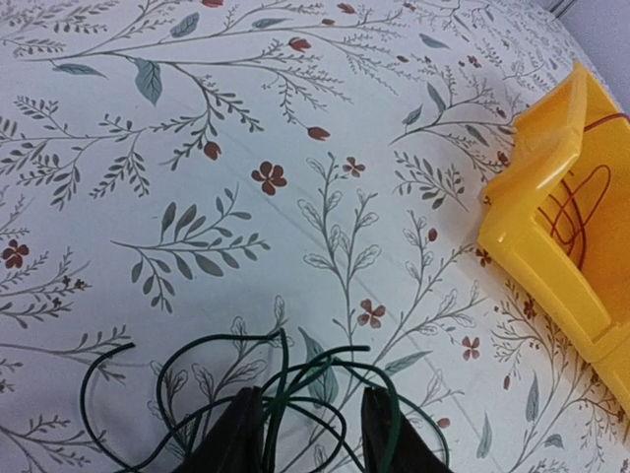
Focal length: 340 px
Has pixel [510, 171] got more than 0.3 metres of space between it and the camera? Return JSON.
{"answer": false}
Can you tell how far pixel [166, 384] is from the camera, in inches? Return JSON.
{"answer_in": 4.5}
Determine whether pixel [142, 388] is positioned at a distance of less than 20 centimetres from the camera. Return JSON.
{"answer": true}
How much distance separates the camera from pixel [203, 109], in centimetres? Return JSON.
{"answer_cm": 16.1}
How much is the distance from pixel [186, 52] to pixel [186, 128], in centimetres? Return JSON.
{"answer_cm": 5.9}
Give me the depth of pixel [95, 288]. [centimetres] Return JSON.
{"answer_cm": 11.8}
